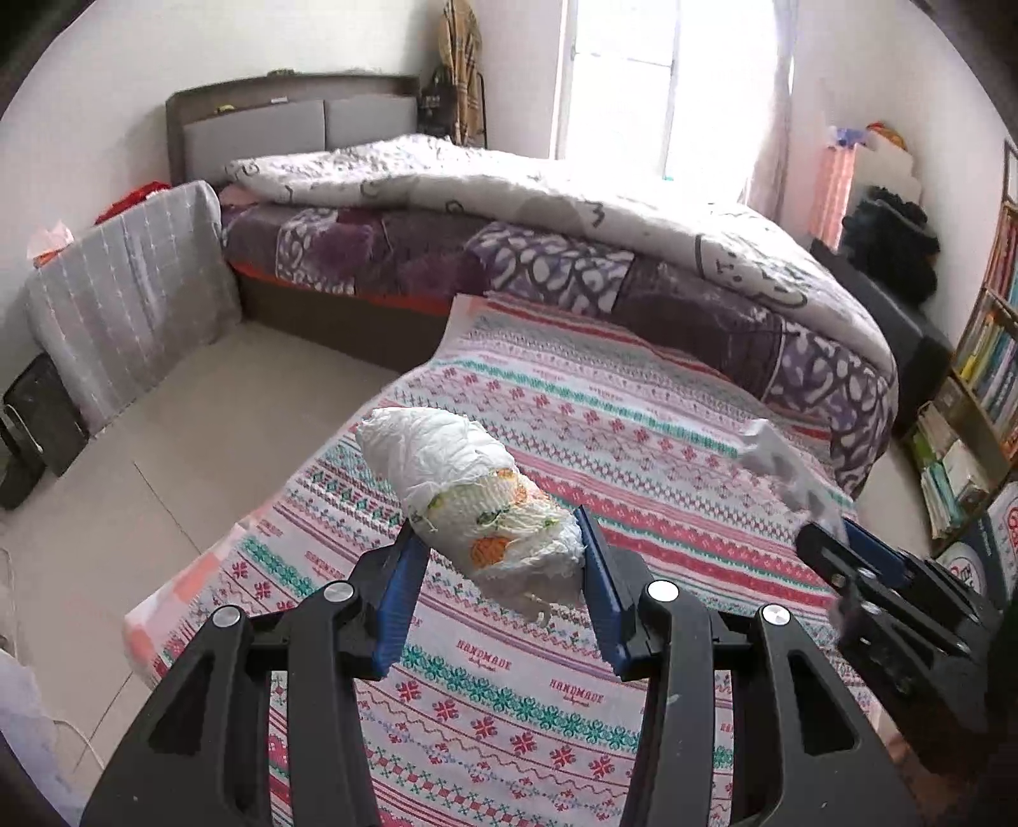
Prompt: When the wrist drifts right in the image from above the strip at (789, 471), is it going away from or toward the rolled-up white diaper at (471, 489)?
Response: Away from.

Prompt: Which side of the strip at (789, 471) would I tap, right or left as seen in the image, to move it farther from the rolled-up white diaper at (471, 489)?
Response: Left.

